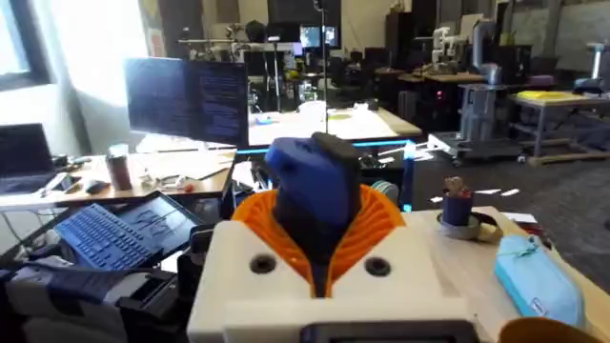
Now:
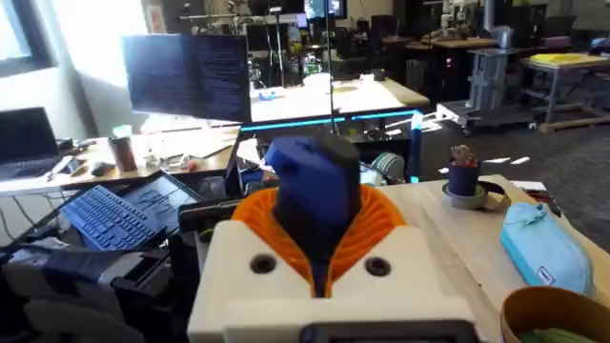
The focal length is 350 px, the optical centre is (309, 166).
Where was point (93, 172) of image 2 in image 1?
[88, 190]
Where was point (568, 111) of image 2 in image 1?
[555, 146]
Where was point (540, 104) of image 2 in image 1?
[528, 138]
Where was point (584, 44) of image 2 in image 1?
[568, 83]
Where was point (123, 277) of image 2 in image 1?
[129, 297]
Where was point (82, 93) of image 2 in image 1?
[79, 111]
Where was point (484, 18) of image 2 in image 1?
[473, 55]
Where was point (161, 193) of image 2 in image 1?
[158, 214]
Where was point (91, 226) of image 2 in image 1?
[87, 245]
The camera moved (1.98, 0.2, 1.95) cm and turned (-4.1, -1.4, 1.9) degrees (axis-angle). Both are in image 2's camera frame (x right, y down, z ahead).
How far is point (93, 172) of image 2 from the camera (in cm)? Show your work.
In image 1: (88, 190)
Lens distortion: small
Corrected for the turn = (88, 190) rotated by (4.1, 1.4, -1.9) degrees = (101, 172)
Parallax in x = 101 - 93 = 8 px, too small to triangulate
Estimated depth ~ 158.4 cm
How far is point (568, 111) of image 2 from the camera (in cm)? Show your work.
In image 1: (555, 146)
Lens distortion: small
Corrected for the turn = (555, 146) rotated by (4.1, 1.4, -1.9) degrees = (569, 112)
Parallax in x = 569 - 568 = 1 px, too small to triangulate
Estimated depth ~ 456.1 cm
